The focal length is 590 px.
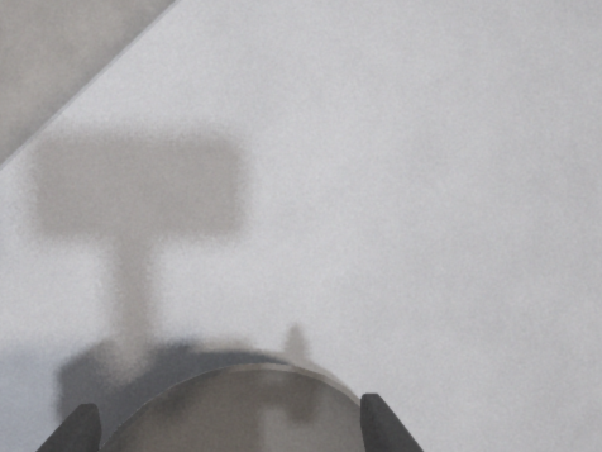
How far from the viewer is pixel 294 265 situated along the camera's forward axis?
331 mm

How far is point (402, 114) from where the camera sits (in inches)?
13.71

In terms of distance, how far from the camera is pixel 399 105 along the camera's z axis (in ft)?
1.138

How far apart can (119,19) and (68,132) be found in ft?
2.569

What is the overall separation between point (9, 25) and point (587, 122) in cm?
87.0

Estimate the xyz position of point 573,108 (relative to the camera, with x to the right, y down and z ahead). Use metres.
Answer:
(0.175, -0.076, 0.394)

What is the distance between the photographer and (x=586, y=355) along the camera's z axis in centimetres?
41.5

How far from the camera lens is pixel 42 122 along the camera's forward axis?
3.100ft

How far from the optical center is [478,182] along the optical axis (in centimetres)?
37.2

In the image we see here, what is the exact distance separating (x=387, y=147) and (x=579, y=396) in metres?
0.225

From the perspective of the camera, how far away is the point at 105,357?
11.66 inches

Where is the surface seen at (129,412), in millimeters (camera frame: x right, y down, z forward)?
(-89, 97, 303)

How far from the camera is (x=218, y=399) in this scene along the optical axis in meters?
0.309

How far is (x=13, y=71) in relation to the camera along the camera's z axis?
0.923 meters

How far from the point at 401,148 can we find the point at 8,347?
0.237 m

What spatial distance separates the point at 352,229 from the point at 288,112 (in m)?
0.076

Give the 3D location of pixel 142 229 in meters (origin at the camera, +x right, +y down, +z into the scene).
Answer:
(-0.081, 0.002, 0.298)
